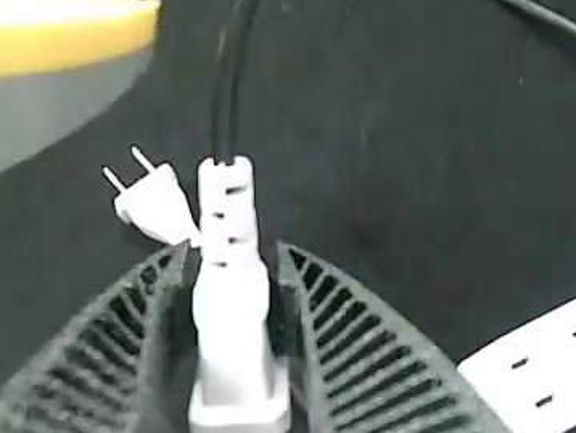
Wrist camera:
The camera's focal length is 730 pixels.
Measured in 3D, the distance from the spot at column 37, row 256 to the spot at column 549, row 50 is 212 mm.
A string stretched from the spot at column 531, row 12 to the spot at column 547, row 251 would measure 109 mm.
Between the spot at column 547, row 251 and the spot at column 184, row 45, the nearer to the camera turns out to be the spot at column 547, row 251.
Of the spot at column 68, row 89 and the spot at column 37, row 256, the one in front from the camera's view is the spot at column 68, row 89.
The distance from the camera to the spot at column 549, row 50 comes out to 293 mm.
